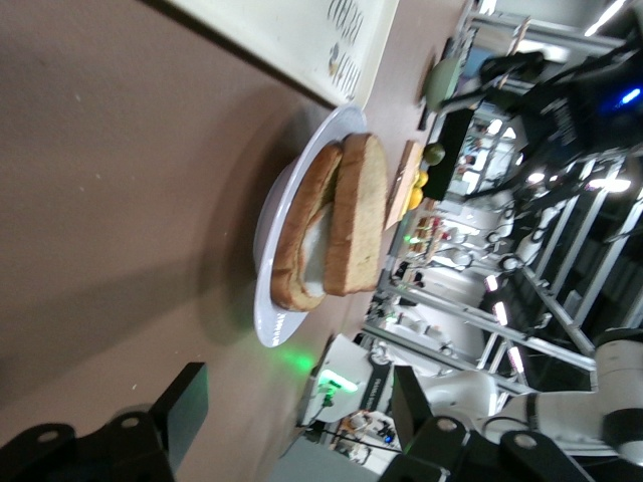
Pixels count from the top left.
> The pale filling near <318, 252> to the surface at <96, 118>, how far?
8.7 inches.
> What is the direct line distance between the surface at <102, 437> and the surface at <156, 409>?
0.6 inches.
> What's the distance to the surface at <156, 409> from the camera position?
4.7 inches.
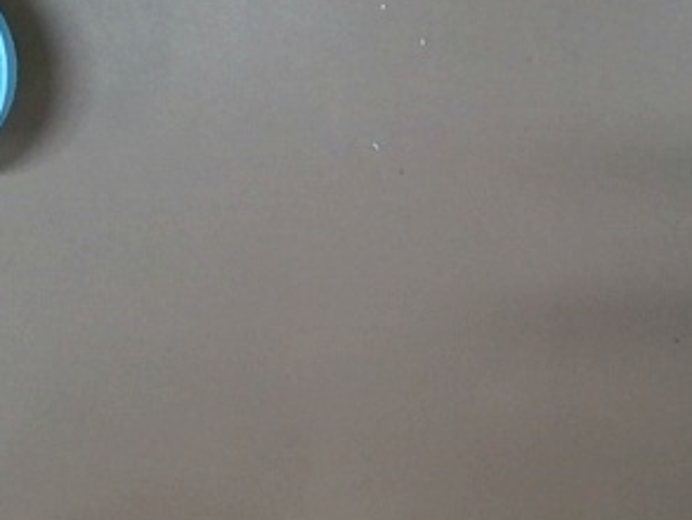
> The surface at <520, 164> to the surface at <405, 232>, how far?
3.4 inches.
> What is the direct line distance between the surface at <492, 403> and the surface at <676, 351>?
5.1 inches.
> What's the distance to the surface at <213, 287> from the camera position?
24.3 inches.
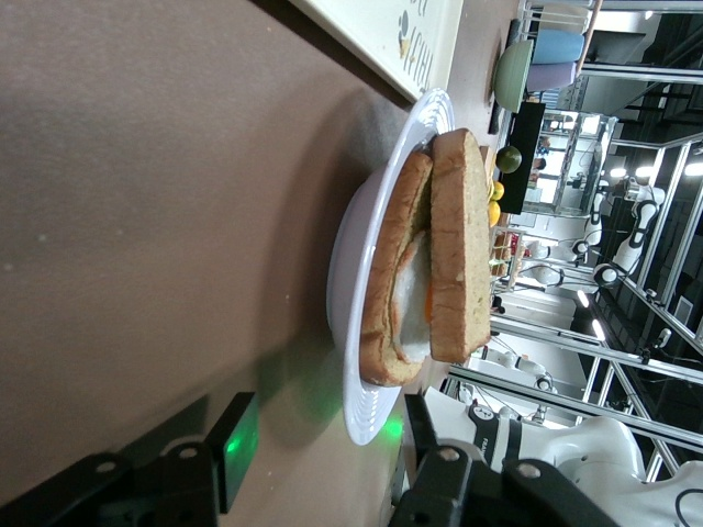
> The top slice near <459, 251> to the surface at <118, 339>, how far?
7.0 inches.
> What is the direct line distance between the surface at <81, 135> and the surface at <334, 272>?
5.7 inches.
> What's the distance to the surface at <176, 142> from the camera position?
4.3 inches.
